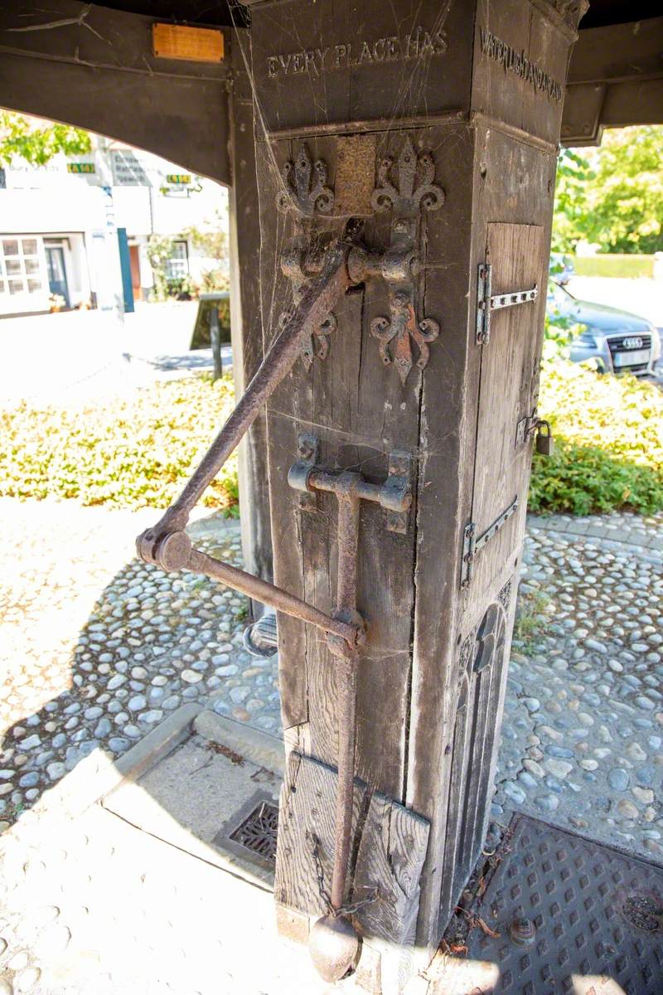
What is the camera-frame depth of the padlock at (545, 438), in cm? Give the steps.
Opposite edges: (544, 419), (544, 456)
Actual size across the line of sight ≈ 12.7 cm
Size in the image = 456 - 419 = 37 px
Focal length ≈ 730 px
Distance from the camera = focal length × actual size / size in the image = 730 × 12.7 / 37 = 250.6 cm
